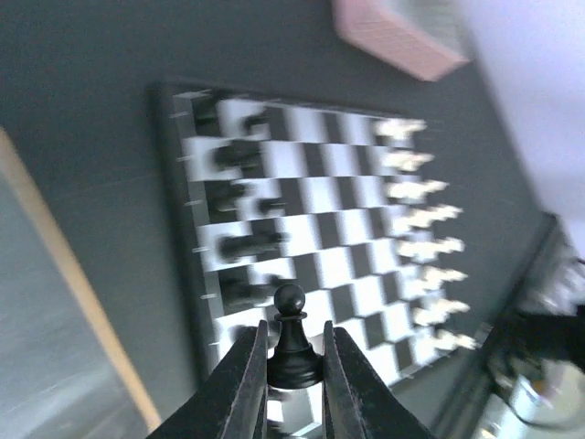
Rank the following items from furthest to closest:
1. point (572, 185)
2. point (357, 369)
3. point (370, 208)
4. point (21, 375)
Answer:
point (572, 185) → point (370, 208) → point (21, 375) → point (357, 369)

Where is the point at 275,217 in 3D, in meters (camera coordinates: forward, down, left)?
(0.277, -0.004, 0.014)

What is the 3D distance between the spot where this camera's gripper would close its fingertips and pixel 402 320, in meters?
0.275

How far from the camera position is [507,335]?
46.3cm

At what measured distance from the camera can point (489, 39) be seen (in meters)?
0.621

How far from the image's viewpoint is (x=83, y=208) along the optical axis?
0.710 ft

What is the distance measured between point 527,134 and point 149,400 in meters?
0.718

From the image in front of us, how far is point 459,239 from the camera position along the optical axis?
17.85 inches

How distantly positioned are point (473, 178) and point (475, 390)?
27.8cm

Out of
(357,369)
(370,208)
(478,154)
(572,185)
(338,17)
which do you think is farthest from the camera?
(572,185)

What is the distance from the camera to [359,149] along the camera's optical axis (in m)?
0.350

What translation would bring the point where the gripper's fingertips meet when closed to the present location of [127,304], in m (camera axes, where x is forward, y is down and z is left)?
(0.125, 0.018, 0.104)

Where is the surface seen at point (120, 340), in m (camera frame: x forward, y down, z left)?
(0.215, 0.072, 0.105)

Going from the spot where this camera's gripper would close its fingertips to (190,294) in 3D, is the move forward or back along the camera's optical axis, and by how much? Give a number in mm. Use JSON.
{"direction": "forward", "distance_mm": 140}

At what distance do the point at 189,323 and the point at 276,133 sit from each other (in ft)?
0.524

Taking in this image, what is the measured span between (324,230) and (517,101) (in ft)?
1.787

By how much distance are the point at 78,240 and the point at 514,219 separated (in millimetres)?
587

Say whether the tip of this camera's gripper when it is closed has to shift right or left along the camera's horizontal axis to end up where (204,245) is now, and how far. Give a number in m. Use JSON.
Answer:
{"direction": "left", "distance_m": 0.061}

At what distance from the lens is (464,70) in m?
0.556

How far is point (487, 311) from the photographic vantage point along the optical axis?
463 mm

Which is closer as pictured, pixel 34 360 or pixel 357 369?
pixel 357 369

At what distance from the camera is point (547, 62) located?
0.582 m

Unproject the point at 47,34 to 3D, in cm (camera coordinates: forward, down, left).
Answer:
(22.2, -11.7, 15.4)

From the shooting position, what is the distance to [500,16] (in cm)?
59.6

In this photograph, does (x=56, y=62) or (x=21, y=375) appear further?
(x=56, y=62)

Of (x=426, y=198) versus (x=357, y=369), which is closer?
(x=357, y=369)

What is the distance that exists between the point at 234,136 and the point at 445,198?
11.89 inches
